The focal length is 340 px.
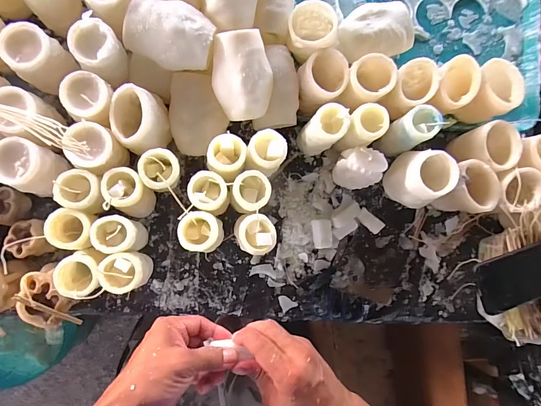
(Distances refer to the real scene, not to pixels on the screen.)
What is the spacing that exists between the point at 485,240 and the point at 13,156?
2.312 ft

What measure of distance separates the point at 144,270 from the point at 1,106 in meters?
0.268

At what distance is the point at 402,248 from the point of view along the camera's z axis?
569mm

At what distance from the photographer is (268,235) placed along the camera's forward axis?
0.437 meters

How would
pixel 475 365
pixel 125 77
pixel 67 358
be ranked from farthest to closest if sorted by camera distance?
1. pixel 67 358
2. pixel 475 365
3. pixel 125 77

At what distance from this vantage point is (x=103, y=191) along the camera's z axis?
0.413 m

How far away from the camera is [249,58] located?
1.468 feet

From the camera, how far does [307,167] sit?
0.567 meters

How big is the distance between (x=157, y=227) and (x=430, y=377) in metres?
0.597

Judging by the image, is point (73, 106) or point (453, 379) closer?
point (73, 106)

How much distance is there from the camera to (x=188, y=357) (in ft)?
1.077

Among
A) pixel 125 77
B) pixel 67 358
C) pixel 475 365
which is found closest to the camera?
pixel 125 77

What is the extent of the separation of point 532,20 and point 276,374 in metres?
0.702

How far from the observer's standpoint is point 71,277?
0.423m

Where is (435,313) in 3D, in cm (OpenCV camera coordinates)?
(27.2, 18.4, 57.5)

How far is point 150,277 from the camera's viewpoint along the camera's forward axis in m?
0.506

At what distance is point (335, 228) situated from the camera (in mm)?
543

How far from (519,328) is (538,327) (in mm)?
26

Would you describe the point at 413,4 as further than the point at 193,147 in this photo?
Yes

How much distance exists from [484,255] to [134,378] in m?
0.549

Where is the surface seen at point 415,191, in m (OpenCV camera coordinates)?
(0.202, -0.015, 0.485)

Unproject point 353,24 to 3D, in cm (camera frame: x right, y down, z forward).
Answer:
(12.5, -27.4, 52.5)
